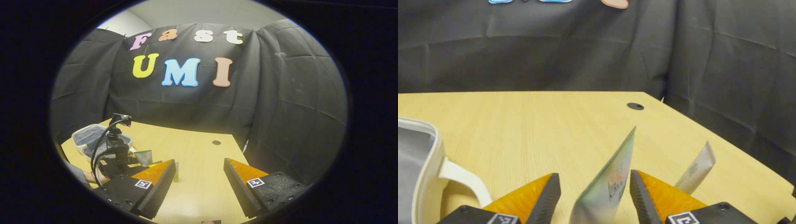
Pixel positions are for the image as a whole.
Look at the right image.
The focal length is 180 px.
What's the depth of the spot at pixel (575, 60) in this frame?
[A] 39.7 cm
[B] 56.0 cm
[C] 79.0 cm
[C] 79.0 cm
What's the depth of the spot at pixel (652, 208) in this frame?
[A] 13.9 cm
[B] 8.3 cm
[B] 8.3 cm
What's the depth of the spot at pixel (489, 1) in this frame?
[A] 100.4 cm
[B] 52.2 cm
[B] 52.2 cm
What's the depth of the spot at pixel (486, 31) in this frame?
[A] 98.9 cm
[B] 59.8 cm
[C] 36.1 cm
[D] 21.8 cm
[B] 59.8 cm
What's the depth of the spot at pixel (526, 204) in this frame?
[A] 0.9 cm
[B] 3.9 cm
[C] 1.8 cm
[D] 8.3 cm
[D] 8.3 cm
